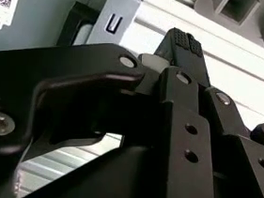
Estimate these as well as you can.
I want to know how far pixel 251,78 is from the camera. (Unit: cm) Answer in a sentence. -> The estimated depth of pixel 251,78 from the camera is 40 centimeters.
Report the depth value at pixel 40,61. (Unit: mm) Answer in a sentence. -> From the viewpoint of this photo, pixel 40,61 is 97 millimeters away.
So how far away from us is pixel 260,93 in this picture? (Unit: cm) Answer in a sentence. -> Looking through the camera, pixel 260,93 is about 42 centimeters away.
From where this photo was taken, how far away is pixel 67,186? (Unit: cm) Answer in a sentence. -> The distance between the lens and pixel 67,186 is 7 centimeters.
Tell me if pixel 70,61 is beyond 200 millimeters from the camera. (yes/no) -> no
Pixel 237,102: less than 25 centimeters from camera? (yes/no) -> no
